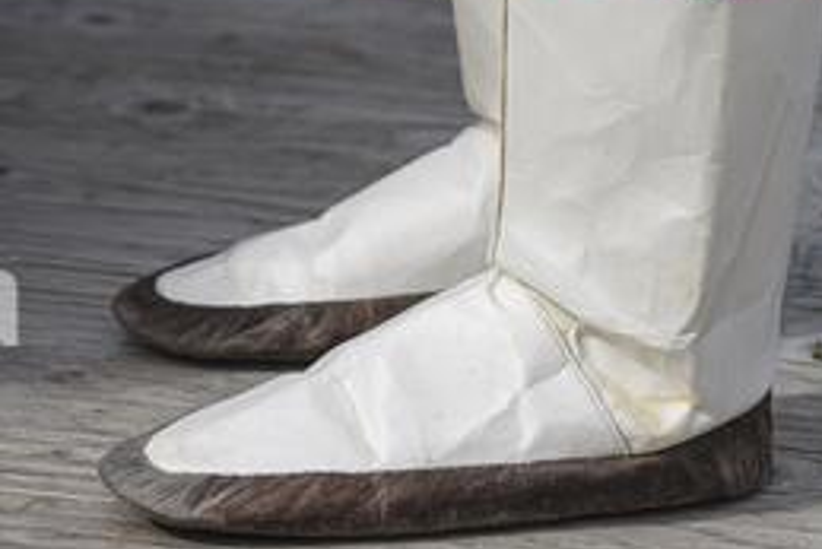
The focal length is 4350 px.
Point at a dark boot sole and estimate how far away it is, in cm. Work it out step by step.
Pixel: (452, 493)
Opposite edges: (115, 493), (769, 474)
Size in pixels = sqrt((769 - 115)^2 + (493 - 474)^2) = 654 px
Real size: about 26.5 cm
Depth = focal length * real size / size in pixels = 4350 * 26.5 / 654 = 176.3 cm
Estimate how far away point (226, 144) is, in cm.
225.5
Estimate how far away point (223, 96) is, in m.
2.342
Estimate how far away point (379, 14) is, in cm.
252.9
